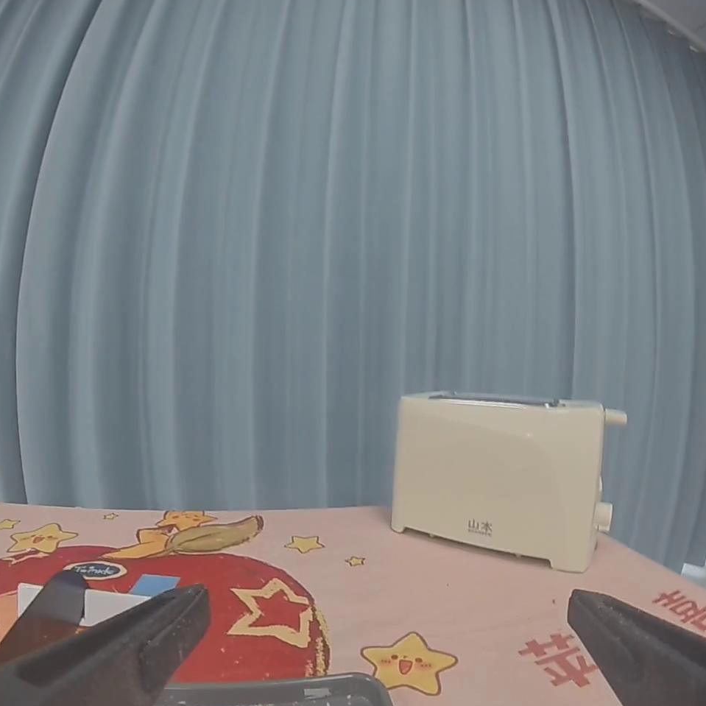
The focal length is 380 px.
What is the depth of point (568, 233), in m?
1.11
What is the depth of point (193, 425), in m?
0.90
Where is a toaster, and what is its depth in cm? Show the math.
Pixel: (488, 471)
Edge pixels: (395, 457), (602, 489)
Size in the image = √((602 - 395)² + (489 - 457)²) = 209 px
Actual size ≈ 21.8 cm
Distance from the camera = focal length · actual size / size in the image = 380 · 21.8 / 209 = 39.6 cm
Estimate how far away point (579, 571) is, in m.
0.34
